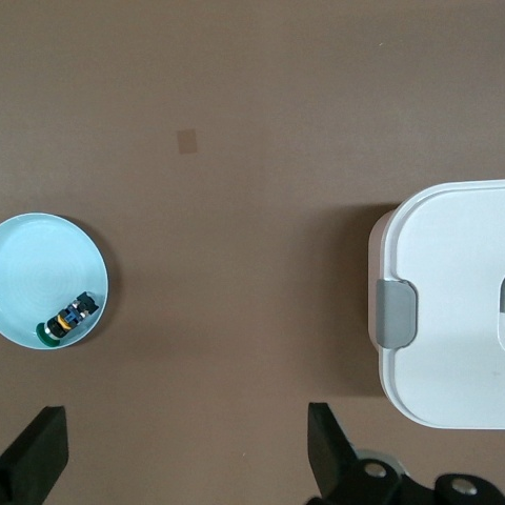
What's the along-axis gap between the gripper tips and the white lid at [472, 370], in centimetres? -> 21.2 centimeters
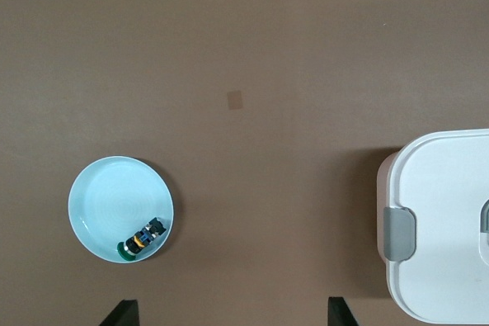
What's the along-axis gap between the gripper tips and the white lid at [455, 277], in centimetres? -> 21.3 centimeters
